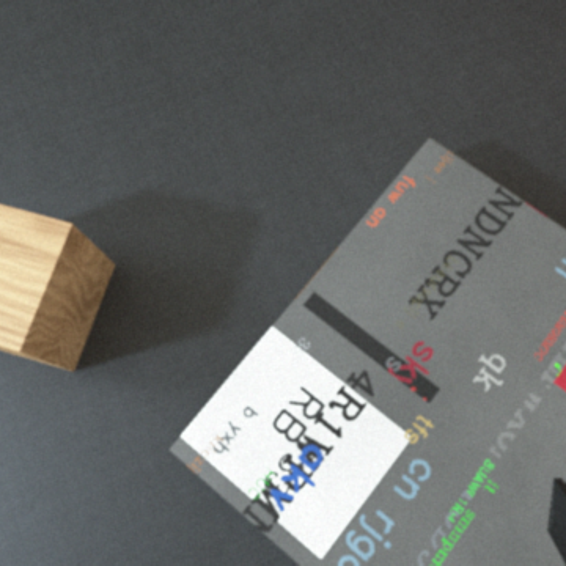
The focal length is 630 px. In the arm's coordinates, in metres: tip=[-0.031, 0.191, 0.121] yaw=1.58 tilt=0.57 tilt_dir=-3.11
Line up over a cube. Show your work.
Cube: pixel (8, 280)
Where the gripper would land: (290, 483)
Offset right in the image: about -0.092 m
Offset up in the image: about 0.066 m
Image right, in the arm's axes = (cos(yaw), sin(yaw)) = (cos(1.58), sin(1.58)) = (-0.009, 1.000)
Image up, in the arm's axes = (-sin(yaw), cos(yaw)) = (-1.000, -0.009)
Move = offset right * image right + offset up * image up = -0.092 * (-0.009, 1.000) + 0.066 * (-1.000, -0.009) = (-0.065, -0.093) m
New position = tip + move = (-0.031, 0.191) + (-0.065, -0.093) = (-0.096, 0.098) m
Distance to move = sqrt((-0.065)^2 + (-0.093)^2) = 0.113 m
Lined up already (within 0.02 m)? 0.113 >= 0.02, so no
